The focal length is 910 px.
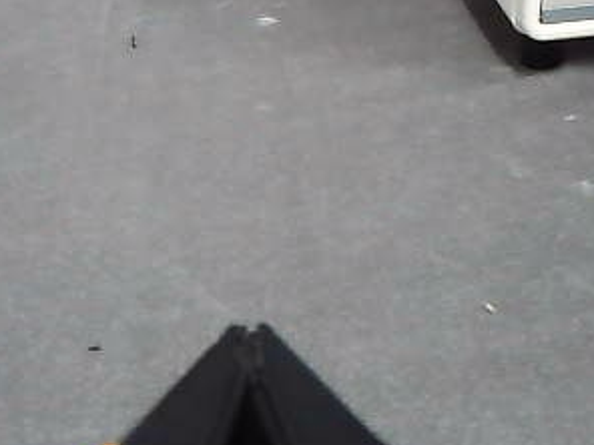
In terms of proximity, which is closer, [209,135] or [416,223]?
[416,223]

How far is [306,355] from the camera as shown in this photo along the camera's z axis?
30.0 cm

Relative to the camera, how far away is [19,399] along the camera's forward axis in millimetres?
290

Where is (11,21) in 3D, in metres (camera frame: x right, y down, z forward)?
(-0.172, -0.122, 0.536)

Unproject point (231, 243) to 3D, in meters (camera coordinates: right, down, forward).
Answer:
(-0.025, 0.008, 0.349)

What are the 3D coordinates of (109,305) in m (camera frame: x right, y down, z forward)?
(-0.067, 0.030, 0.324)

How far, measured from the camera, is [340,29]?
0.499m

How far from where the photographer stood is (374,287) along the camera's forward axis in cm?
32.4

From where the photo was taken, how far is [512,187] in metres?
0.369

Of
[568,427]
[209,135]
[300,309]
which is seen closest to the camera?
[568,427]

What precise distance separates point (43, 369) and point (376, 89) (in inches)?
8.57

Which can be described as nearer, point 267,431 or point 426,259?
point 267,431

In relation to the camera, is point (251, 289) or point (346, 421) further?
point (251, 289)

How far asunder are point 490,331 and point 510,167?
98mm

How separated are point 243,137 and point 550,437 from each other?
198mm

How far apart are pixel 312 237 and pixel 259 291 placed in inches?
1.40

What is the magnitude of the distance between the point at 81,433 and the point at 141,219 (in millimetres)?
109

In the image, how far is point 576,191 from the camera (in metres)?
0.364

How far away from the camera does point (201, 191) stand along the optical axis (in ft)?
1.240

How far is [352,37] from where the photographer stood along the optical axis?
0.488m

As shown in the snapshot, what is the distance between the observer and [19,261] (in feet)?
1.136

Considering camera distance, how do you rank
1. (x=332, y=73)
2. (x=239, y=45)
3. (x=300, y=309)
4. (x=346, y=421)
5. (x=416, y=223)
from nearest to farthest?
(x=346, y=421) → (x=300, y=309) → (x=416, y=223) → (x=332, y=73) → (x=239, y=45)
